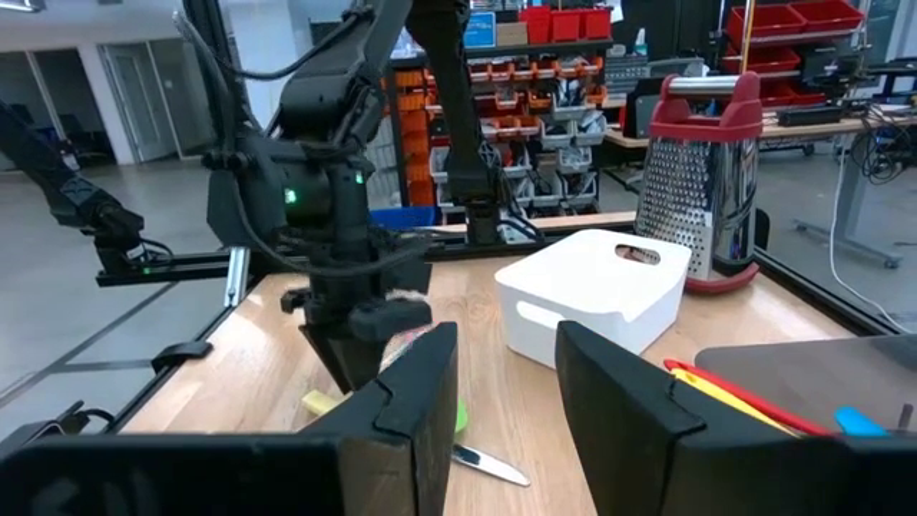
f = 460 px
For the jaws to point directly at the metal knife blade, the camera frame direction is down.
